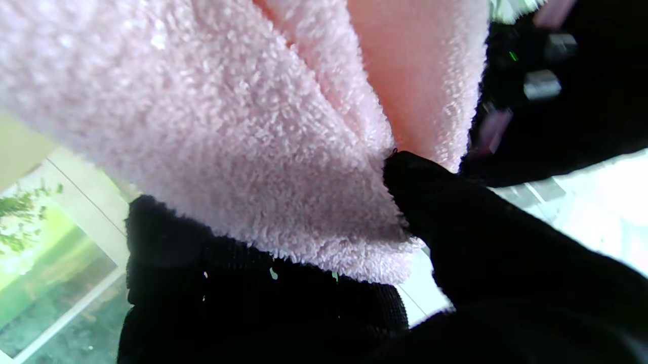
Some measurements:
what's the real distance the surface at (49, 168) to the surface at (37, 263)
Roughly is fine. About 16 centimeters
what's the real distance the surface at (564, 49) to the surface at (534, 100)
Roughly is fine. About 2 centimeters
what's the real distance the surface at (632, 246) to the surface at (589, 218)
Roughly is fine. About 14 centimeters
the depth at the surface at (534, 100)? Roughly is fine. About 13 centimeters
